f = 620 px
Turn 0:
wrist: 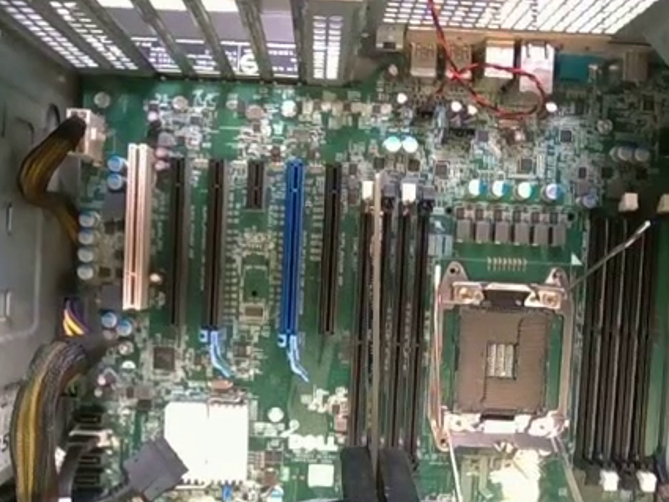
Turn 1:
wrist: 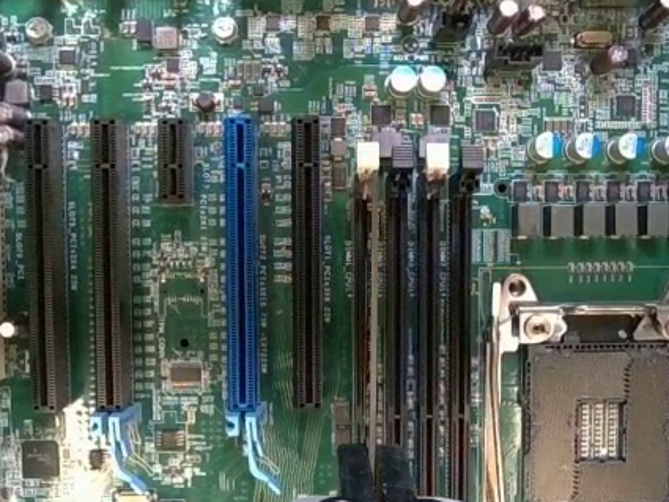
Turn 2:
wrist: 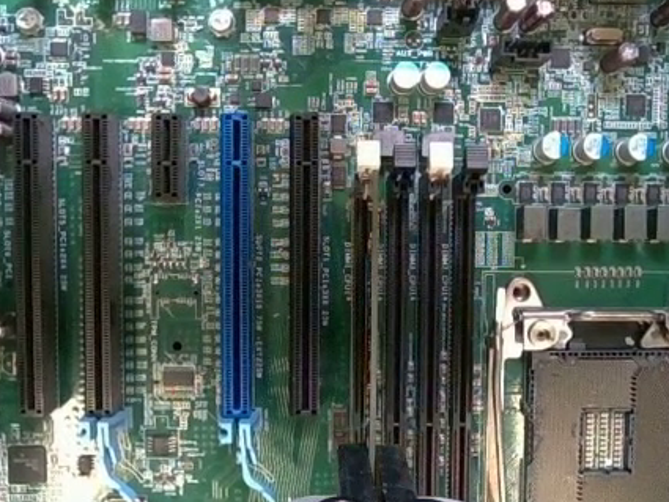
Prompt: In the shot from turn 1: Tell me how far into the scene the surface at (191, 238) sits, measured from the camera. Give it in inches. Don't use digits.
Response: Eight inches.

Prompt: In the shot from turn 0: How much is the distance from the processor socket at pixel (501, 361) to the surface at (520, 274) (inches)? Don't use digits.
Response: Two inches.

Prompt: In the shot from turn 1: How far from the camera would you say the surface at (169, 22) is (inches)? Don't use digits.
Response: Eight inches.

